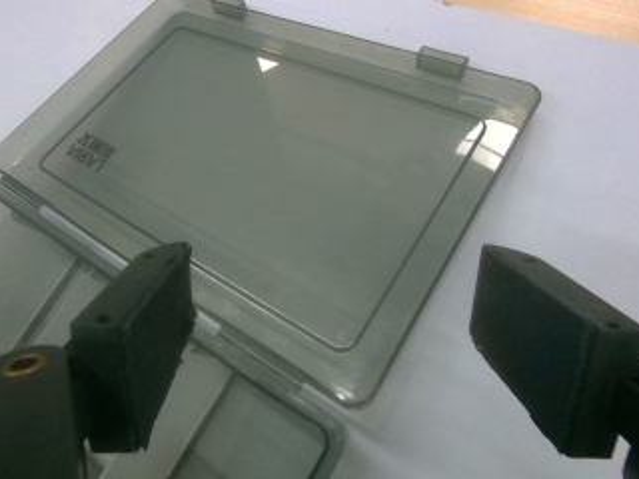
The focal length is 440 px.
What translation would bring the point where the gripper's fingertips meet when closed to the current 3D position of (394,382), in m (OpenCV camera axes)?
(0.024, 0.043, 0.041)

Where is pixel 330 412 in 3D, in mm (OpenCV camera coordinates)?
(4, 61, 154)

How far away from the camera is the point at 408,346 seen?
0.157 meters

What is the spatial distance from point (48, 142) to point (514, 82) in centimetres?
23.7

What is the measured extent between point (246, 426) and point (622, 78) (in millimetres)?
195

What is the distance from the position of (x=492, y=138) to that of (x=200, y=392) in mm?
152

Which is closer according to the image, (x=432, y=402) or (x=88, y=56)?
(x=432, y=402)

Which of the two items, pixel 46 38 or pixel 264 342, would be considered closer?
pixel 264 342

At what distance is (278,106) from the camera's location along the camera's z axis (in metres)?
0.206

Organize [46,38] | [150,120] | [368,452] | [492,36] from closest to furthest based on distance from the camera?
[368,452]
[492,36]
[150,120]
[46,38]

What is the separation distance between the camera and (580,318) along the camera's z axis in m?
0.069

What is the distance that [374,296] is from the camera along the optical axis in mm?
165

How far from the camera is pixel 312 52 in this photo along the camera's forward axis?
213 millimetres

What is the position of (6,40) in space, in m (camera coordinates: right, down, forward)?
(-0.207, -0.132, 0.273)

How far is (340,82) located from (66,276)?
156mm

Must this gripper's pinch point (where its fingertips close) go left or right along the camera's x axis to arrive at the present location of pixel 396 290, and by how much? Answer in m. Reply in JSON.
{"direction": "right", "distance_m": 0.027}

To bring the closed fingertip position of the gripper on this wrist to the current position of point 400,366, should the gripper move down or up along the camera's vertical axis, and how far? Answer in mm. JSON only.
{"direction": "down", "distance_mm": 38}

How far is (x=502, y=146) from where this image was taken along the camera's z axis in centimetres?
17.5

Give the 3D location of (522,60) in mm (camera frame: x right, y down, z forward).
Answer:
(85, -75, 187)

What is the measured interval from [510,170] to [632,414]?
121mm

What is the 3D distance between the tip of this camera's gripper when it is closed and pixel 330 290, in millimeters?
58

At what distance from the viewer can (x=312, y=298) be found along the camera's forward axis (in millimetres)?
170

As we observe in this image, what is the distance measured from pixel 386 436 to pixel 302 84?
0.155 metres

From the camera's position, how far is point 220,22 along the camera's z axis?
0.235m

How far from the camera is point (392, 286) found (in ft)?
0.541

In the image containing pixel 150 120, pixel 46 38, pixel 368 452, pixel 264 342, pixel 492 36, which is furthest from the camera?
pixel 46 38

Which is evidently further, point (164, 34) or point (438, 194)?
point (164, 34)
